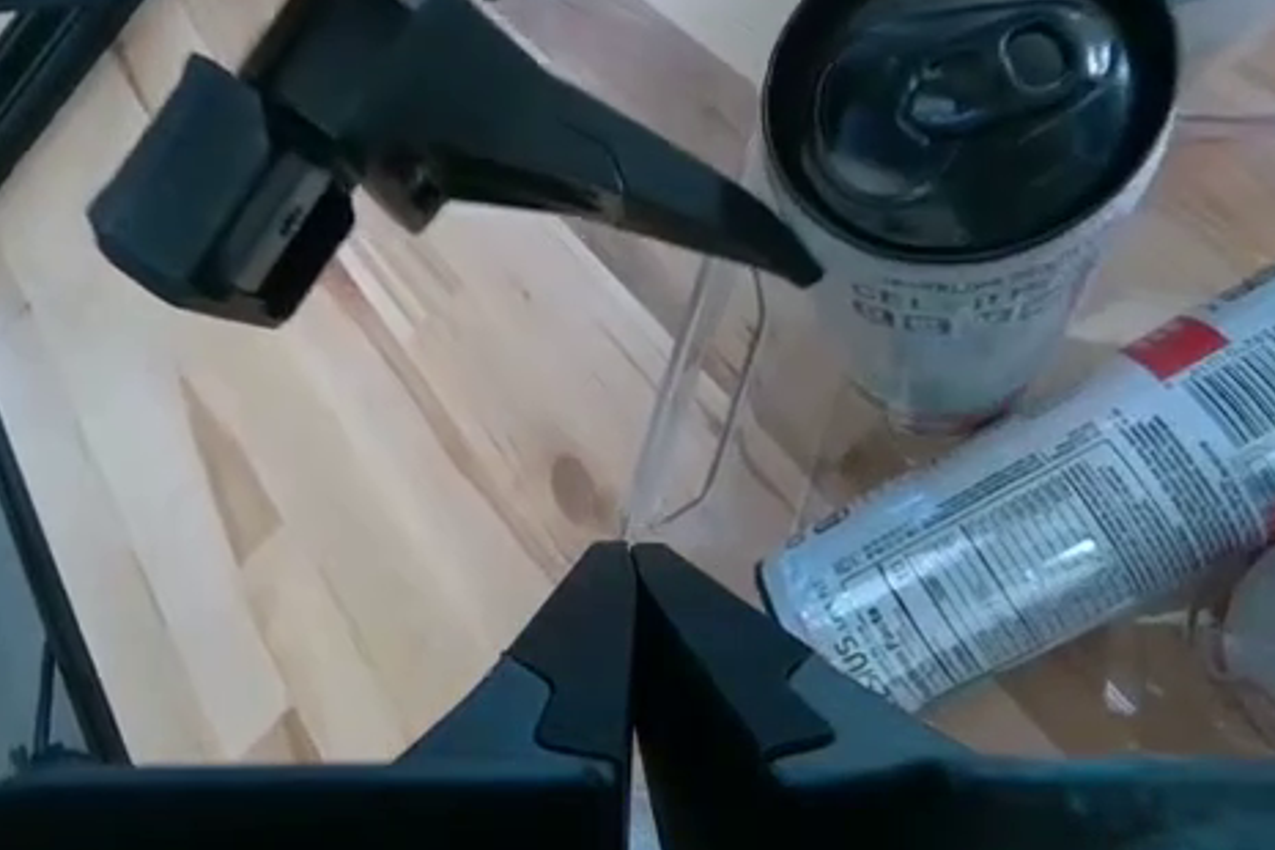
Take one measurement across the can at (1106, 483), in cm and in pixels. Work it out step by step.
Physical span ≈ 5.2 cm
Endpoints: (1062, 400), (1168, 599)
Span in the image = sqrt((1168 - 1062)^2 + (599 - 400)^2) = 225 px
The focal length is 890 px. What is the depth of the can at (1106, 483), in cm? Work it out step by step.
Distance = focal length * physical span / span in the image = 890 * 5.2 / 225 = 20.6 cm
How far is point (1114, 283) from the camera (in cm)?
26.8
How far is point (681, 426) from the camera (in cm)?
32.3
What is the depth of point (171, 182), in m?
0.127
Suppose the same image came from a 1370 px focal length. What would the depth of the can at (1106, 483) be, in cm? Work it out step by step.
Distance = focal length * physical span / span in the image = 1370 * 5.2 / 225 = 31.7 cm
